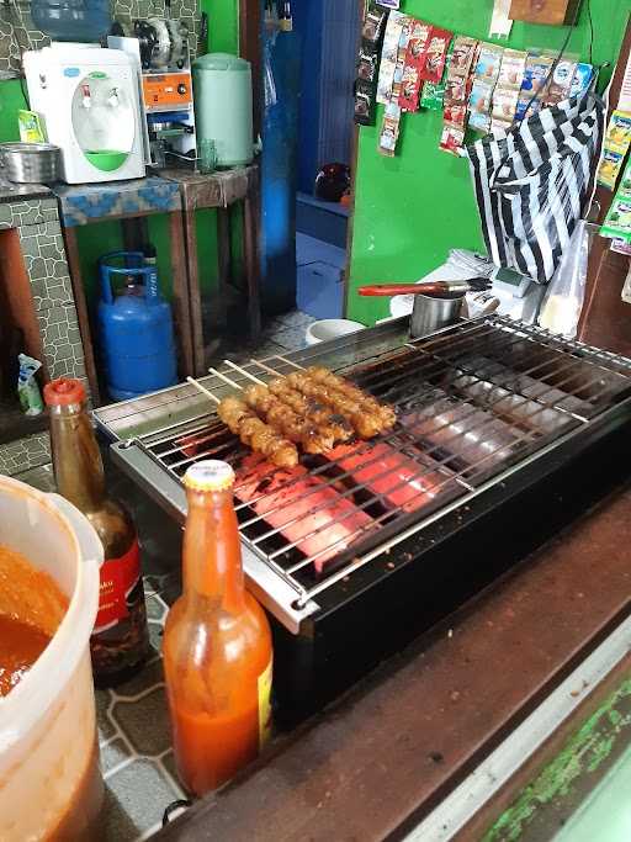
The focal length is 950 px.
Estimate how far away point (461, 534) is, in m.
0.84
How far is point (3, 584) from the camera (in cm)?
77.3
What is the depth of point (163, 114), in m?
2.29
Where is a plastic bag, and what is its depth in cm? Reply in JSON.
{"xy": [567, 287], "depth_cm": 180.4}
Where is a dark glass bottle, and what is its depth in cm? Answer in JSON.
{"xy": [111, 529], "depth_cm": 81.3}
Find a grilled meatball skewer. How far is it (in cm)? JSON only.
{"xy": [338, 404], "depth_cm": 100.2}
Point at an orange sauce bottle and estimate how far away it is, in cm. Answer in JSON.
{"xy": [216, 644], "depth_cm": 71.4}
